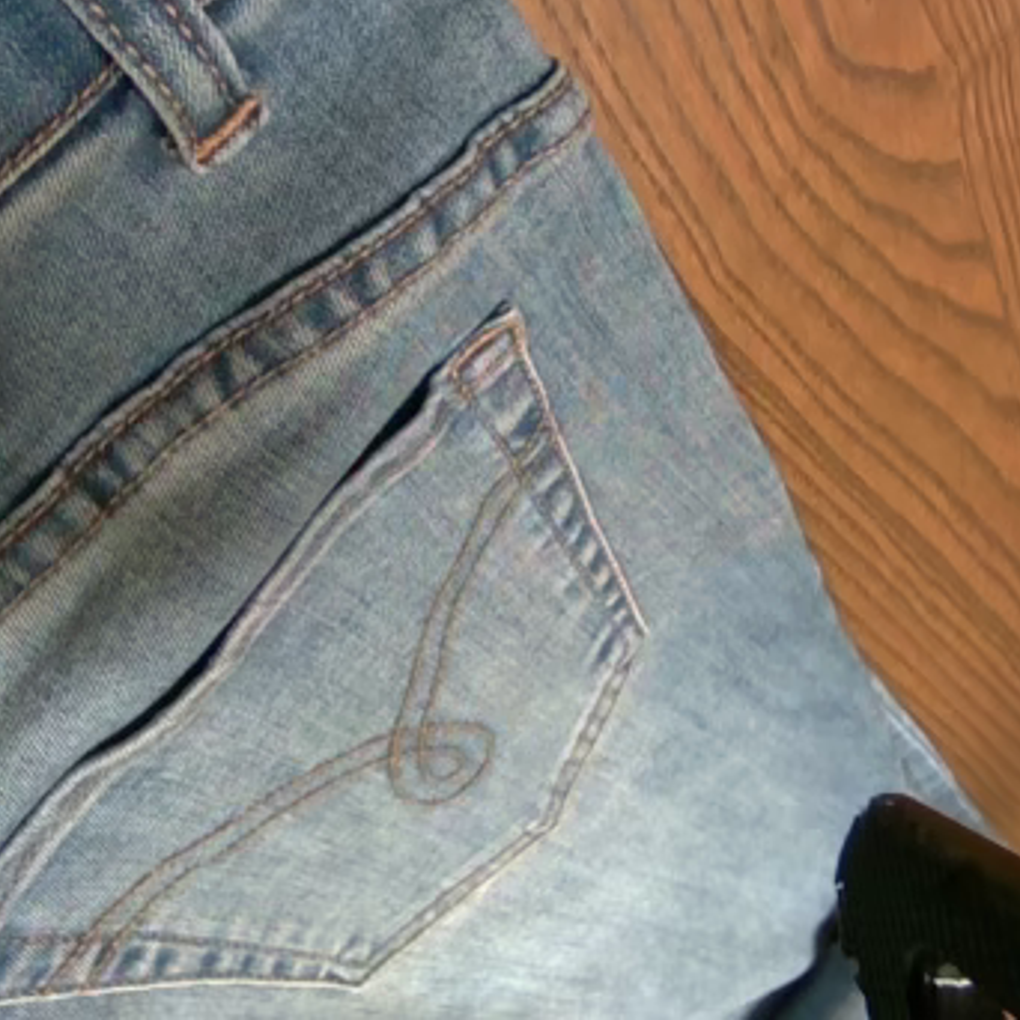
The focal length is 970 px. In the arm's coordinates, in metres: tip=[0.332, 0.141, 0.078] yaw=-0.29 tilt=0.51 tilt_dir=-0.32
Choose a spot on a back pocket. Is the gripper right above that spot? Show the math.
Back pocket: pixel (350, 770)
Where the gripper would land: (137, 491)
Offset right in the image ~ 0.038 m
Offset up in the image ~ -0.077 m
Image right, in the arm's axes = (cos(yaw), sin(yaw)) = (cos(-0.29), sin(-0.29)) = (0.958, -0.286)
Image up, in the arm's axes = (-sin(yaw), cos(yaw)) = (0.286, 0.958)
Move = offset right * image right + offset up * image up = 0.038 * (0.958, -0.286) + (-0.077) * (0.286, 0.958) = (0.014, -0.085) m
Goal = tip + move = (0.332, 0.141) + (0.014, -0.085) = (0.346, 0.056) m
Distance to move = sqrt(0.014**2 + (-0.085)**2) = 0.086 m
Lined up (within 0.02 m)? 0.086 >= 0.02, so no
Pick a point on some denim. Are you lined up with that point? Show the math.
Denim: pixel (99, 448)
Where the gripper would land: (137, 491)
Offset right in the image ~ -0.004 m
Offset up in the image ~ 0.008 m
Image right, in the arm's axes = (cos(yaw), sin(yaw)) = (cos(-0.29), sin(-0.29)) = (0.958, -0.286)
Image up, in the arm's axes = (-sin(yaw), cos(yaw)) = (0.286, 0.958)
Move = offset right * image right + offset up * image up = -0.004 * (0.958, -0.286) + 0.008 * (0.286, 0.958) = (-0.002, 0.009) m
Goal = tip + move = (0.332, 0.141) + (-0.002, 0.009) = (0.330, 0.150) m
Distance to move = sqrt((-0.002)**2 + 0.009**2) = 0.009 m
Lined up (within 0.02 m)? 0.009 < 0.02, so yes
